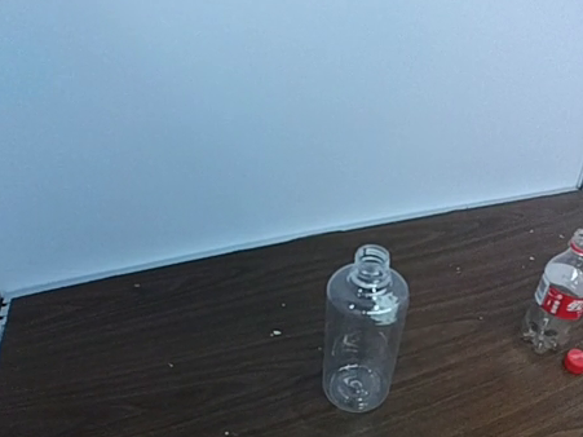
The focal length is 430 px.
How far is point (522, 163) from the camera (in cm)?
76.8
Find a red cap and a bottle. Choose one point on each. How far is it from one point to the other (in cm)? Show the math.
Red cap: at (578, 361), depth ~ 44.2 cm
Bottle: at (367, 294), depth ~ 33.7 cm
Offset across the image ~ 28.4 cm
Depth offset = 44.2 - 33.7 = 10.5 cm
Total distance = sqrt(offset across the image**2 + depth offset**2) = sqrt(28.4**2 + 10.5**2) = 30.3 cm
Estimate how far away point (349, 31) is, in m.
0.527
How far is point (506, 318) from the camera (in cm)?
52.0
